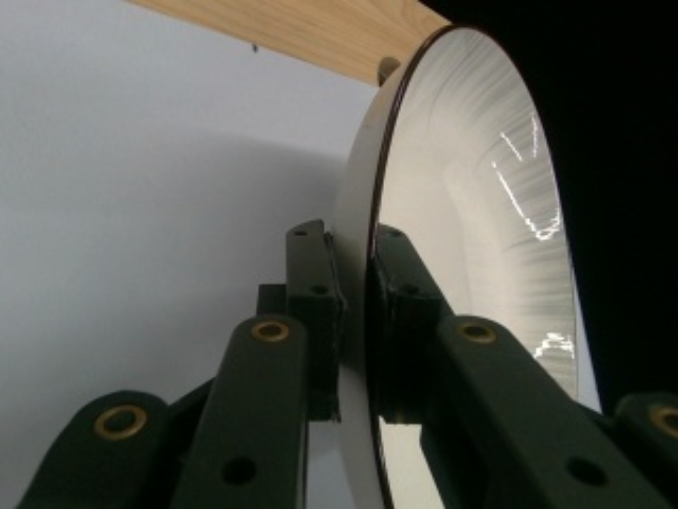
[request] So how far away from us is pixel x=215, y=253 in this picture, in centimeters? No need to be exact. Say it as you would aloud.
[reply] nineteen centimetres
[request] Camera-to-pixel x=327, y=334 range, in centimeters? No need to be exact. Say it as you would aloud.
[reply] eight centimetres
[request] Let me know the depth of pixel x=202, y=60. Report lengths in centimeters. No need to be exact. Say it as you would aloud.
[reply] twenty centimetres
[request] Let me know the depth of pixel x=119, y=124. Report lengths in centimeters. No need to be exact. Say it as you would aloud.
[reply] seventeen centimetres
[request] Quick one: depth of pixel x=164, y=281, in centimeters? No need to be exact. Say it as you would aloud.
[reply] eighteen centimetres
